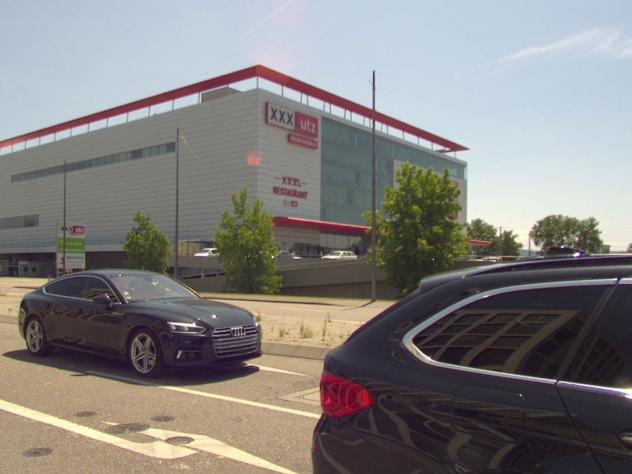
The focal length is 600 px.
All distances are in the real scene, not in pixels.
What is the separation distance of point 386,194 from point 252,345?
92.6 ft

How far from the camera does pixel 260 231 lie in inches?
1671

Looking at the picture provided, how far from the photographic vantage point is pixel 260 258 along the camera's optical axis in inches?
1650

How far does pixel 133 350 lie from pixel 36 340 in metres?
2.59

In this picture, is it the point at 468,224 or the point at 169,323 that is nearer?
the point at 169,323

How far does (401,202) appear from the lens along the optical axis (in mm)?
35024

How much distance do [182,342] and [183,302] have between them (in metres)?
0.90

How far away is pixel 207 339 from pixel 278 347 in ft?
8.52

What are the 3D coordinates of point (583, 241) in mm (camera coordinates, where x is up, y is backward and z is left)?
(-22, -2807, -1140)

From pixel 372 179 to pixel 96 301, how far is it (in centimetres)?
2450

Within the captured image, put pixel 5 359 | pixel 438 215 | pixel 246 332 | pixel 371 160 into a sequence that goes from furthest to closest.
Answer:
1. pixel 438 215
2. pixel 371 160
3. pixel 5 359
4. pixel 246 332

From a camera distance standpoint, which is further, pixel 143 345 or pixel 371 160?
pixel 371 160

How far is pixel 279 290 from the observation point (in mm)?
42975

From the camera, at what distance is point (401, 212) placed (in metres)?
34.6

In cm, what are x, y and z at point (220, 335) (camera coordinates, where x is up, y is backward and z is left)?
(-124, -765, 124)

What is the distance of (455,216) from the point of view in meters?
34.7

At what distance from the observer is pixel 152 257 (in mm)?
49577

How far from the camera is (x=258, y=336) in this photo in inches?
316

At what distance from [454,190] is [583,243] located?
32.4m

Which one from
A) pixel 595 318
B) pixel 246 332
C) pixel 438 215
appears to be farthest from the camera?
pixel 438 215

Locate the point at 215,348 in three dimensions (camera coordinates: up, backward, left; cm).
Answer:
(-137, -744, 127)

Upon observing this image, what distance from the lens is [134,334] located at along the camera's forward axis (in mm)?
7721

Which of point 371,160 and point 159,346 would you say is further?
point 371,160
